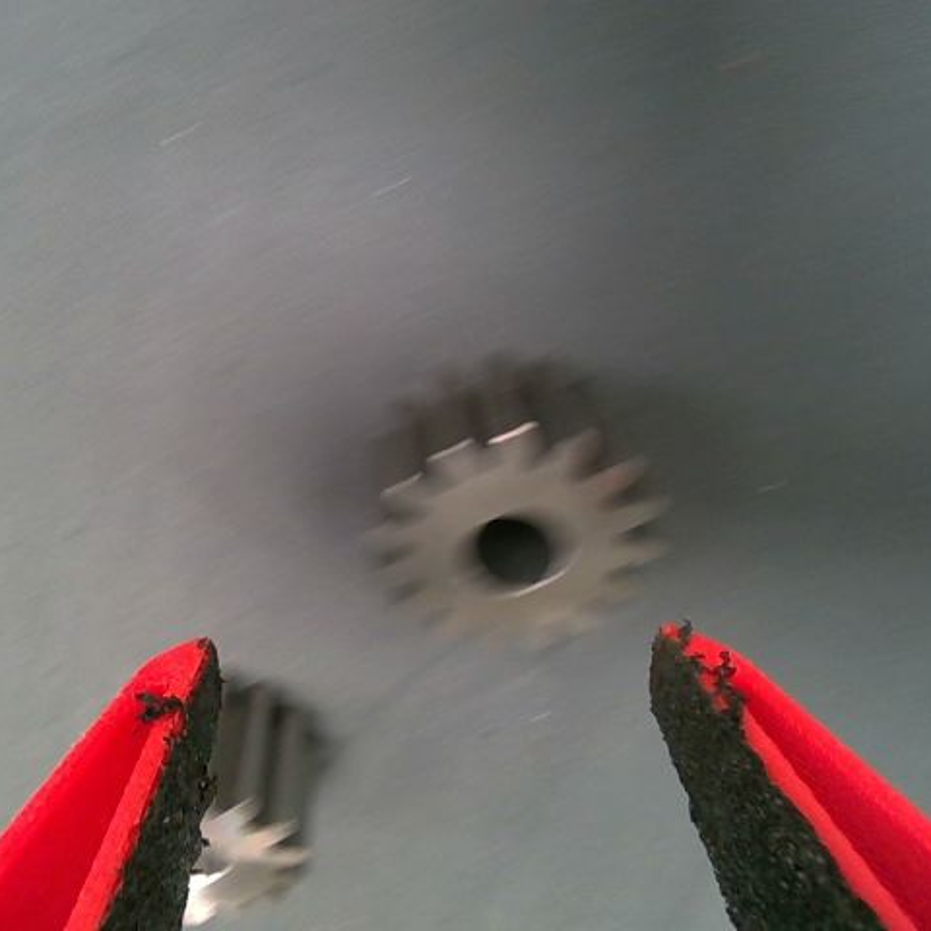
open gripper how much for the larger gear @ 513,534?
approximately 4.0cm
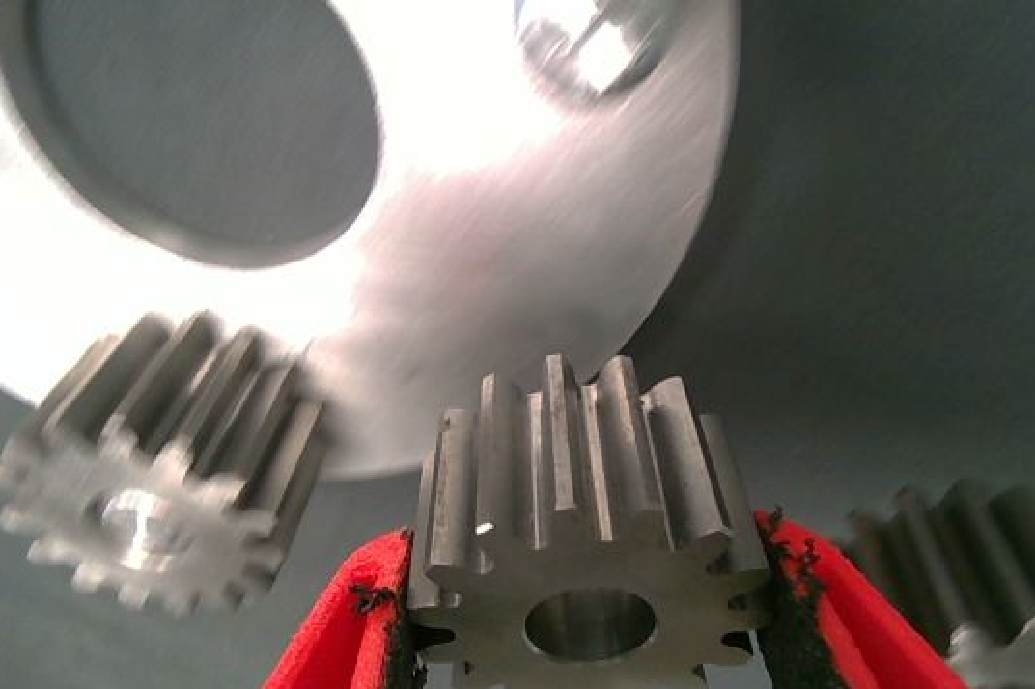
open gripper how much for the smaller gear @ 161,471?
approximately 4.0cm
